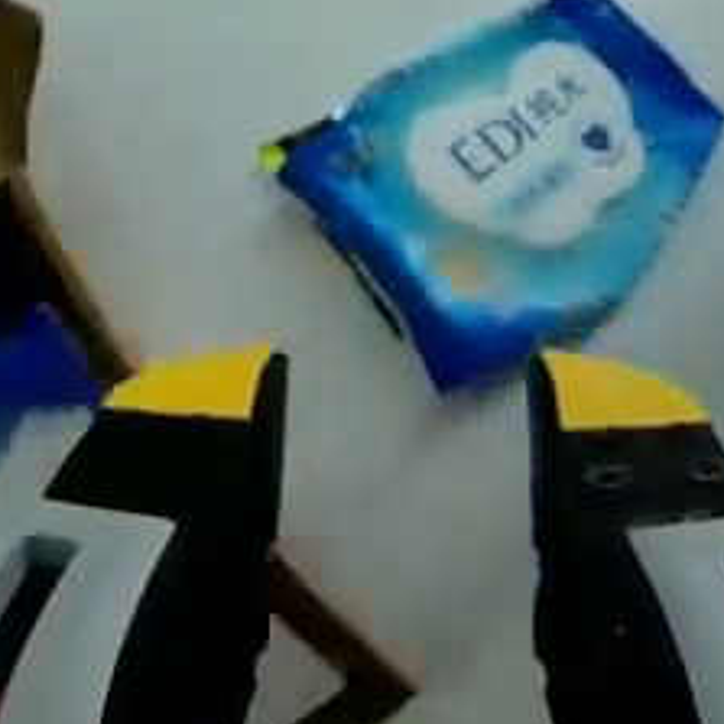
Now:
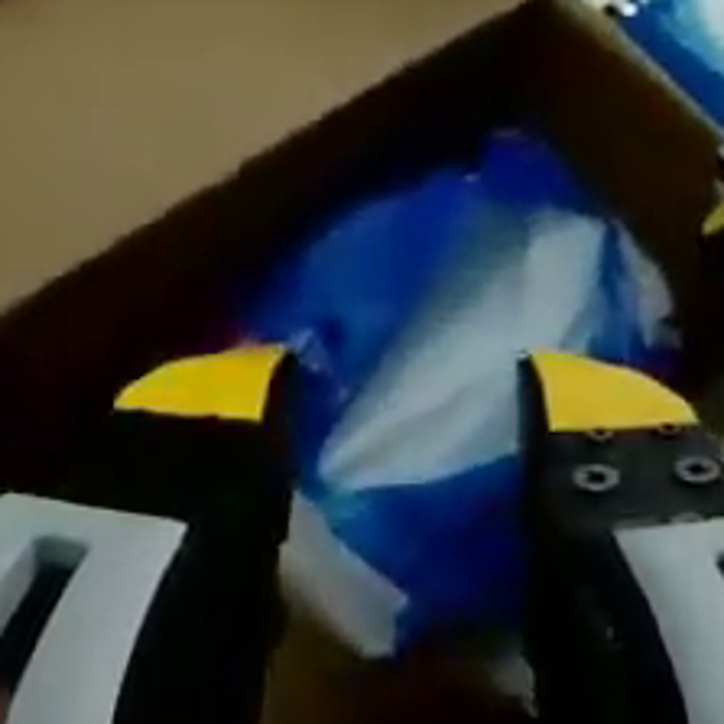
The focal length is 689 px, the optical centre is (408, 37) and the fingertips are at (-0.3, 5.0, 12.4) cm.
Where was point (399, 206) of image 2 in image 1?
out of view
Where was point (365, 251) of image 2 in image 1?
out of view
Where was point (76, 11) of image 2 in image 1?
out of view
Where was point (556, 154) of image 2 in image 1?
[75, 333]
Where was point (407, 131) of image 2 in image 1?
out of view
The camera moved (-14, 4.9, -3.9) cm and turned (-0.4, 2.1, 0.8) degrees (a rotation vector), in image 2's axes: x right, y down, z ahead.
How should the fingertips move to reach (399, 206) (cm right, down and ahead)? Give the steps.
Match in image 1: out of view, so can't triangulate
Estimated depth ≈ 16.1 cm
Right of the camera = (x − centre x) × depth / focal length = (399 − 408) × 16.1 / 689 = -0.2 cm
Down from the camera = (y − centre y) × depth / focal length = (206 − 37) × 16.1 / 689 = 3.9 cm
Offset = (right, down, depth) − fingertips = (-0.2, 3.9, 16.1) − (-0.3, 5.0, 12.4) = (0.1, -1.1, 3.7) cm
Between the fingers? no
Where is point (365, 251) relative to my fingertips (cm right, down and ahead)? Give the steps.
Match in image 1: out of view, so can't triangulate
Estimated depth ≈ 15.1 cm
Right of the camera = (x − centre x) × depth / focal length = (365 − 408) × 15.1 / 689 = -0.9 cm
Down from the camera = (y − centre y) × depth / focal length = (251 − 37) × 15.1 / 689 = 4.7 cm
Offset = (right, down, depth) − fingertips = (-0.9, 4.7, 15.1) − (-0.3, 5.0, 12.4) = (-0.6, -0.3, 2.7) cm
Between the fingers? no
